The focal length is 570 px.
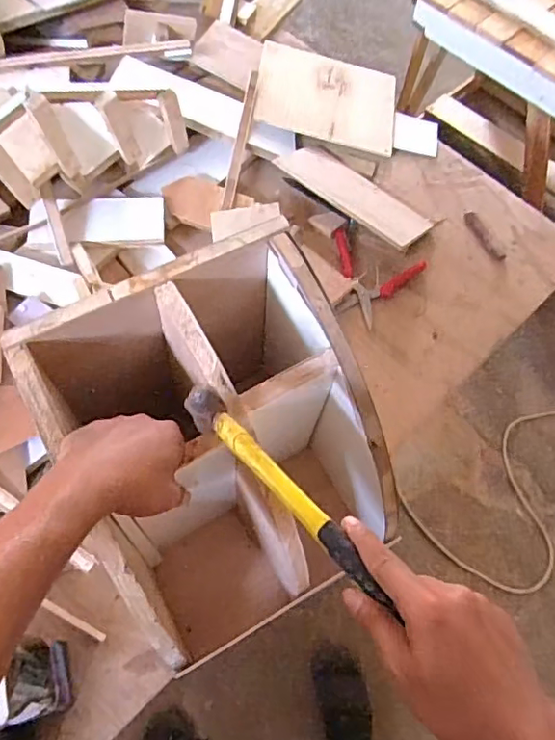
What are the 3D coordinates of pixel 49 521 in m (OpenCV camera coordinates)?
(-0.147, 0.098, 0.367)

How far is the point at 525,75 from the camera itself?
146.8cm

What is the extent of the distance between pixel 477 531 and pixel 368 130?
107.3cm

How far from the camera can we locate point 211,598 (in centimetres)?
69.4

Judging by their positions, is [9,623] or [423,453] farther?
[423,453]

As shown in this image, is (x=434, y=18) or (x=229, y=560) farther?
(x=434, y=18)

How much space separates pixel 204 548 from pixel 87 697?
206mm

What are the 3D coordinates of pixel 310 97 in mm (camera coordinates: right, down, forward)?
(62, -508, 1066)

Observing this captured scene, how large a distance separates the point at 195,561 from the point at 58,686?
19.2 centimetres

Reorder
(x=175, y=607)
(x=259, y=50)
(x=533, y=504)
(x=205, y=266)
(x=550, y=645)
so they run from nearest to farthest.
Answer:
(x=205, y=266) → (x=175, y=607) → (x=259, y=50) → (x=550, y=645) → (x=533, y=504)

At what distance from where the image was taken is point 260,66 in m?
1.073

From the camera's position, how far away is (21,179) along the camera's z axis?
75.9 cm

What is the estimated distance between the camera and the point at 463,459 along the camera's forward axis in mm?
1642

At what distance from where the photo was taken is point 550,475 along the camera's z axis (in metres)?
1.637

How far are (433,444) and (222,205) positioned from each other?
3.258ft

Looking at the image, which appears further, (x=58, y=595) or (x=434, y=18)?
(x=434, y=18)

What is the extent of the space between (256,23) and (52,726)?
1.246 metres

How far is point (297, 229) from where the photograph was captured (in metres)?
0.959

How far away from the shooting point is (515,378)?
5.552 feet

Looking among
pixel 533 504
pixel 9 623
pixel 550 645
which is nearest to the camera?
pixel 9 623

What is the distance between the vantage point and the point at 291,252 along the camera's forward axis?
0.554m

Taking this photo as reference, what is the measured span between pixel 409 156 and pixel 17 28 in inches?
28.90

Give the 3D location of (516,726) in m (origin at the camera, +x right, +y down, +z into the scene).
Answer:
(0.137, 0.204, 0.327)
